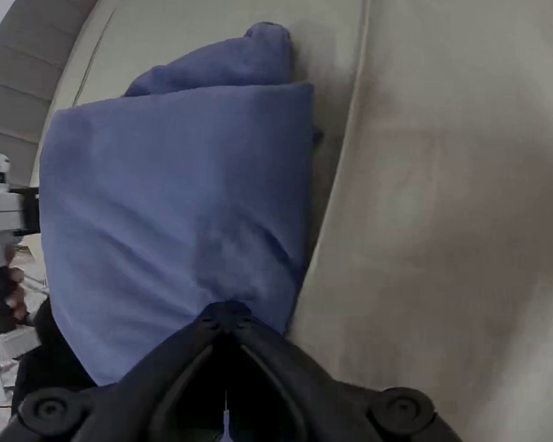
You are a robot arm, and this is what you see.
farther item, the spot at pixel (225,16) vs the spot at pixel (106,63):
The spot at pixel (106,63).
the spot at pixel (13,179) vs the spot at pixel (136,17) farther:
The spot at pixel (13,179).
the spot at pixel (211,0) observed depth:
14.2 cm.
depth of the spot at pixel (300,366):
6.7 cm.
